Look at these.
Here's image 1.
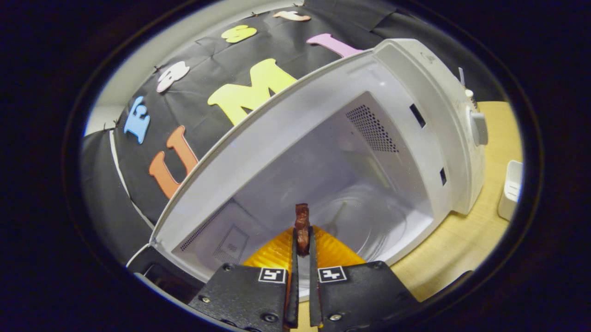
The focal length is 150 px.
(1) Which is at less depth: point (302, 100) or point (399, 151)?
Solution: point (302, 100)
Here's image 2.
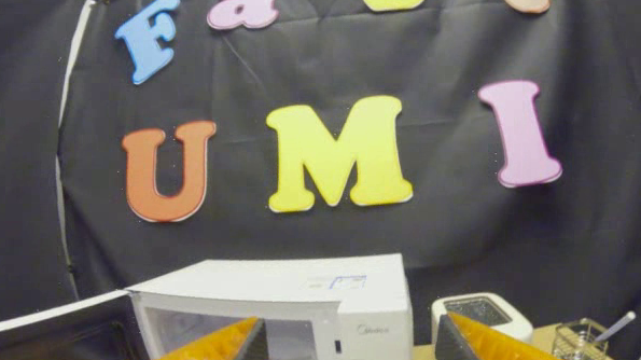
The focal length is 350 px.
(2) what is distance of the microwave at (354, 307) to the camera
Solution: 36.5 cm
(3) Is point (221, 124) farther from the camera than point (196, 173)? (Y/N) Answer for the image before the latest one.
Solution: Y
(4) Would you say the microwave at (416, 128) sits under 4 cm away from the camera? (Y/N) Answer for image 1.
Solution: N
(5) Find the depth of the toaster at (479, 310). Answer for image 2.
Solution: 47.6 cm
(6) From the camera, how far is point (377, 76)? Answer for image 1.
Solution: 7.6 cm
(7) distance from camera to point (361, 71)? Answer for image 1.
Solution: 7.5 cm
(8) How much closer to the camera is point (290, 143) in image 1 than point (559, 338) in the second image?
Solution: 34.1 cm
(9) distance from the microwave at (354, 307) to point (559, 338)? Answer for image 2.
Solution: 39.7 cm
